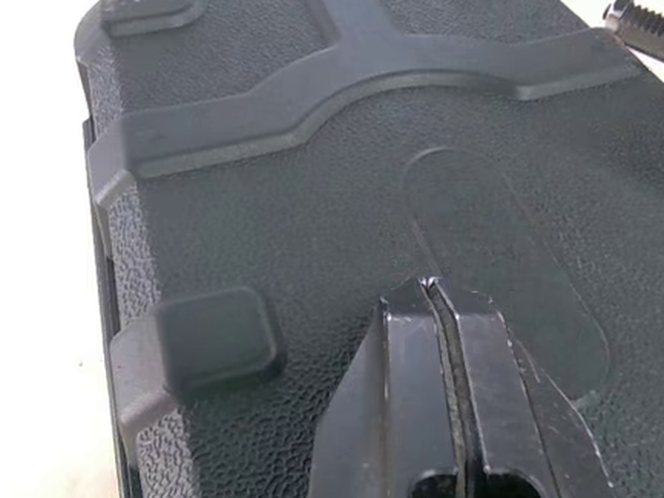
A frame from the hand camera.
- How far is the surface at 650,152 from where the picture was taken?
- about 137 mm
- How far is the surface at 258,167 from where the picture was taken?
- about 123 mm
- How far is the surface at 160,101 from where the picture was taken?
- about 133 mm
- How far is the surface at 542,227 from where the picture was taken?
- about 122 mm
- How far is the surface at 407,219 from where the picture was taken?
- about 119 mm
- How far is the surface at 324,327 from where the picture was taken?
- about 104 mm
